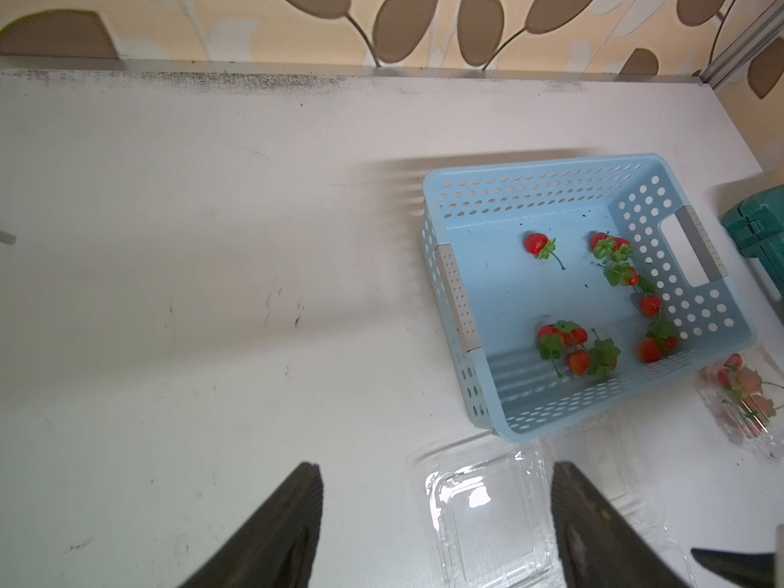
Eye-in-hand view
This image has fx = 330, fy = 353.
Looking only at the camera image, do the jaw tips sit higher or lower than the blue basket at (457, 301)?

lower

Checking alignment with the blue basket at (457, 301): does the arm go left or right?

right

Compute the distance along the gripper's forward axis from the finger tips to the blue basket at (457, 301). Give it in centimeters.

15.7

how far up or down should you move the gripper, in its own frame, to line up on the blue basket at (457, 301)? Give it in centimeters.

down 3.1

